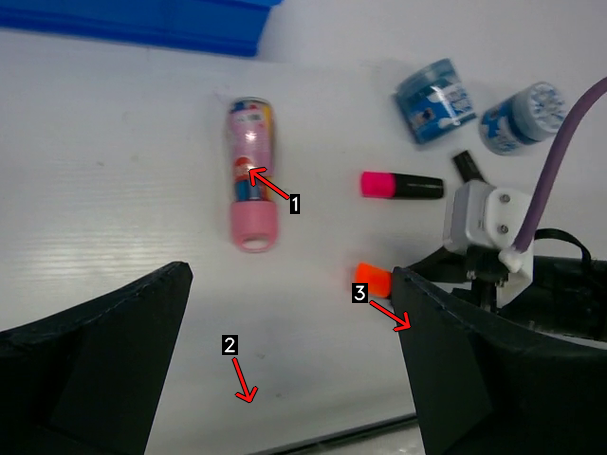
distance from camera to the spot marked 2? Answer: ~33.5 centimetres
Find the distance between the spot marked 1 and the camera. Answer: ~32.6 centimetres
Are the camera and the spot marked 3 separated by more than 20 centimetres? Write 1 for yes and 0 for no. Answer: 0
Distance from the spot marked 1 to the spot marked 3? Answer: ~23.2 centimetres
